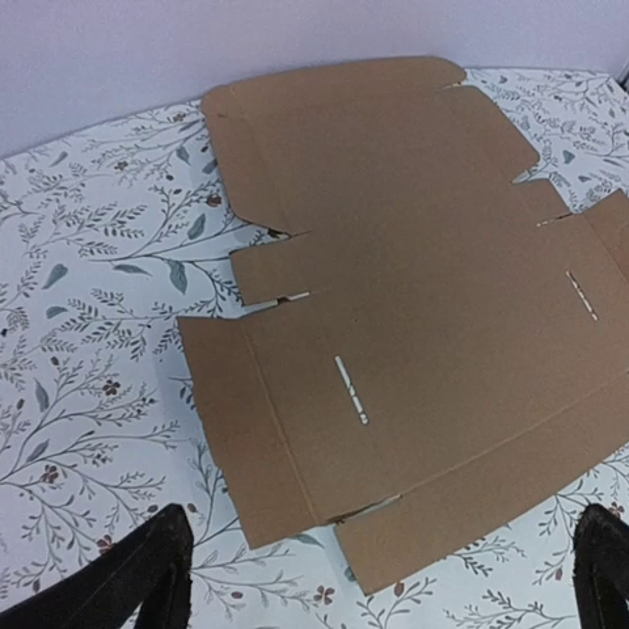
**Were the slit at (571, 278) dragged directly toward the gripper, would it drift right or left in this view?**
left

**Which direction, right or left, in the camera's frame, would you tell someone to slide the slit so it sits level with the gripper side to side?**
left

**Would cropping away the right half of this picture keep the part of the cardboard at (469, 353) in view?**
no

